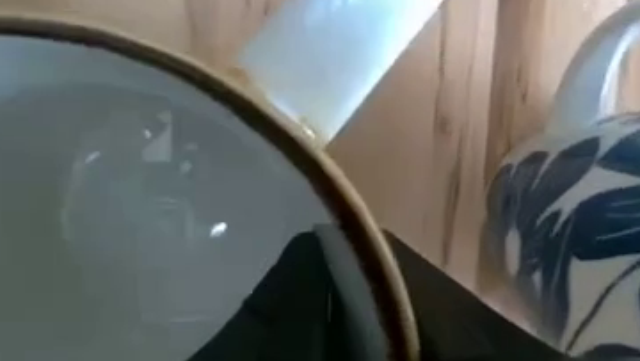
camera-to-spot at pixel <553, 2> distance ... 18.6cm
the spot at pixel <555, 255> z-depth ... 13.2cm
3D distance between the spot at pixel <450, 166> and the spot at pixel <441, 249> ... 2.8cm
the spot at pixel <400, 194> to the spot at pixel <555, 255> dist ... 6.5cm
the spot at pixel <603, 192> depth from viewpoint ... 12.2cm
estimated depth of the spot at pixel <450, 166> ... 19.1cm
